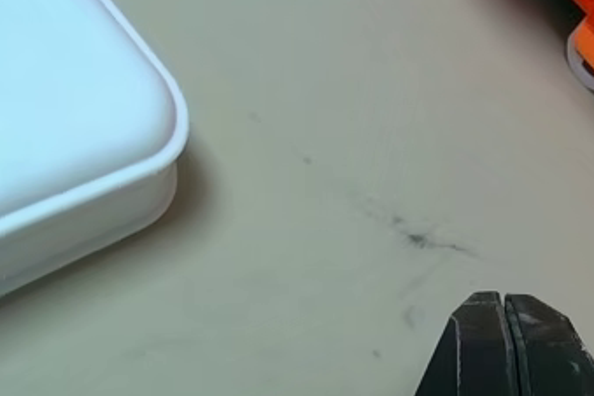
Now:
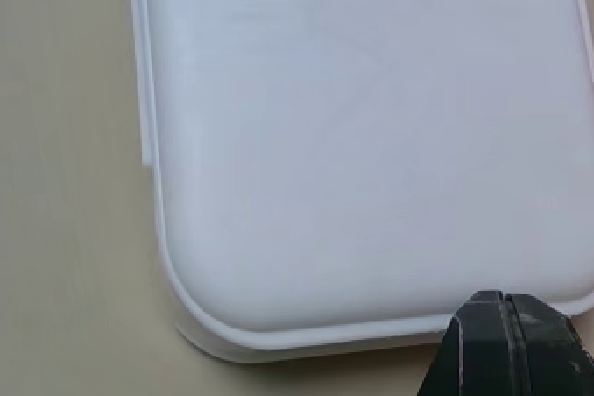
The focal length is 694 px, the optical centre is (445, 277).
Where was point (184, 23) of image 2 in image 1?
out of view
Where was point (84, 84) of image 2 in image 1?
out of view
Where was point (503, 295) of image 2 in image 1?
moved
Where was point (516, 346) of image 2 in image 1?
on the gripper
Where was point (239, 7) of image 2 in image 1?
out of view
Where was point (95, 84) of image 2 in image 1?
out of view
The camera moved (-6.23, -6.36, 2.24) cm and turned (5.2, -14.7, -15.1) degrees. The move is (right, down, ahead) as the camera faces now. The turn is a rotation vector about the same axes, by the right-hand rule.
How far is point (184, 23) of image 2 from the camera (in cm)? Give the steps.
Match in image 1: out of view, so can't triangulate
Estimated depth: about 12.1 cm
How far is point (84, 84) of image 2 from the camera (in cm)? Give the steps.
Match in image 1: out of view, so can't triangulate
Estimated depth: about 14.0 cm
